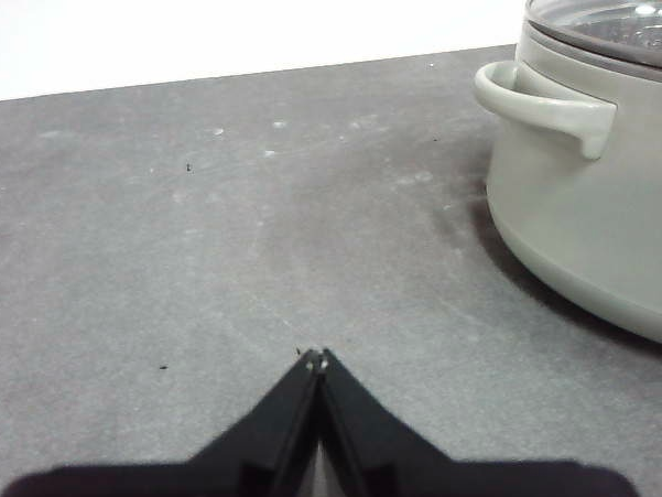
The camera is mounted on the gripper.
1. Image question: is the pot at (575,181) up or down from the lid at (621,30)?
down
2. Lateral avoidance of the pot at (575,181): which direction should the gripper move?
left
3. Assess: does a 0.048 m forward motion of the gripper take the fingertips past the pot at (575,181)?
no
